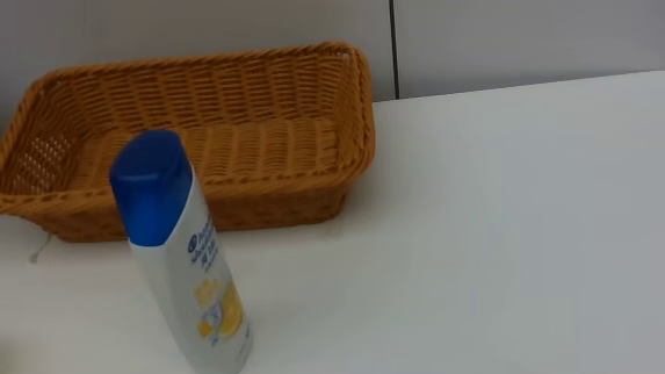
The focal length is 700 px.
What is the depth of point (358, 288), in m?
0.526
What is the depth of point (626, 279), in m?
0.511
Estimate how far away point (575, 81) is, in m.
0.706
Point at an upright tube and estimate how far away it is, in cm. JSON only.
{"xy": [186, 268], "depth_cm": 39.3}
